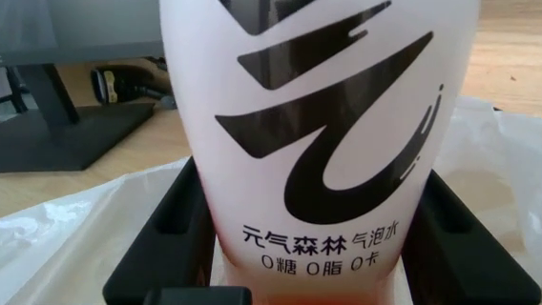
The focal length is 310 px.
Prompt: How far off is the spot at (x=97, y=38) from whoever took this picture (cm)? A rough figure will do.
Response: 32

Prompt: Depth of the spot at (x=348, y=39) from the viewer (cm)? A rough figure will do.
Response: 5

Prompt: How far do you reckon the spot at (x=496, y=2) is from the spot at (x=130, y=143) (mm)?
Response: 388

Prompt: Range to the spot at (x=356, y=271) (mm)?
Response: 79

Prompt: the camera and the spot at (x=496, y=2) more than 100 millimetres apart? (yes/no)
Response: Yes.

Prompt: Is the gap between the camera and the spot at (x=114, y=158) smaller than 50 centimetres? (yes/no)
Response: Yes.

